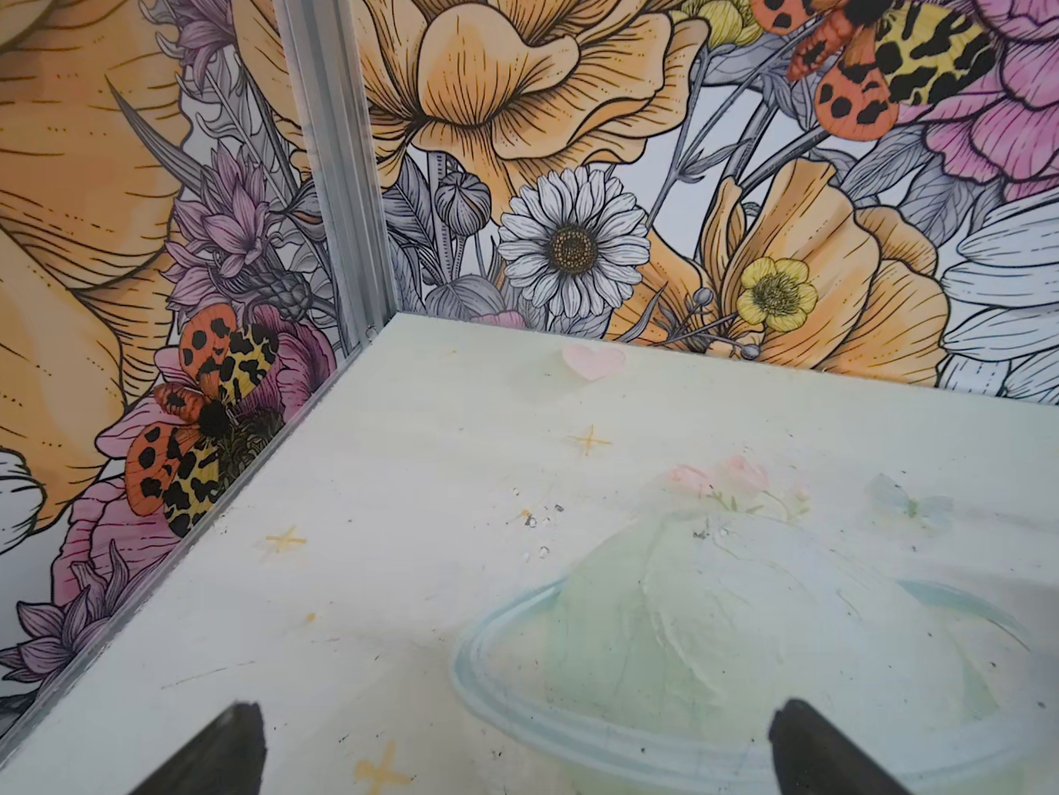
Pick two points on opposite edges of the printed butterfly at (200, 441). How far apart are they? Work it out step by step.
Actual size ≈ 13.5 cm
Endpoints: (165, 514), (258, 326)
Size in pixels = √((258 − 165)² + (514 − 326)²) = 210 px
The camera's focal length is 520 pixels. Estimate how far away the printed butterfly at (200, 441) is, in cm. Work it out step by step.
Depth = focal length × actual size ÷ size in pixels = 520 × 13.5 ÷ 210 = 33.4 cm
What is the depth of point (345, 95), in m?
0.401
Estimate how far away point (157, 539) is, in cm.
32.5
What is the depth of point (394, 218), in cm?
46.6
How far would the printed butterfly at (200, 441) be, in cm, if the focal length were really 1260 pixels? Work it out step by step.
Depth = focal length × actual size ÷ size in pixels = 1260 × 13.5 ÷ 210 = 81.0 cm
